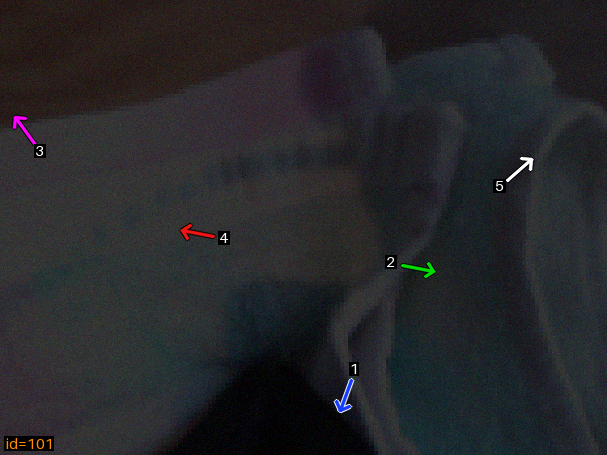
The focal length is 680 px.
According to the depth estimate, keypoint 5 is 110mm from the camera.
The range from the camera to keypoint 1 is 104mm.
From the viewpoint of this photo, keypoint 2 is 115mm away.
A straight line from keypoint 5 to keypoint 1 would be 50mm long.
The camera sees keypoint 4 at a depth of 113mm.
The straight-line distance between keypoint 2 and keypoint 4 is 43mm.
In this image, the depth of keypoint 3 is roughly 120mm.
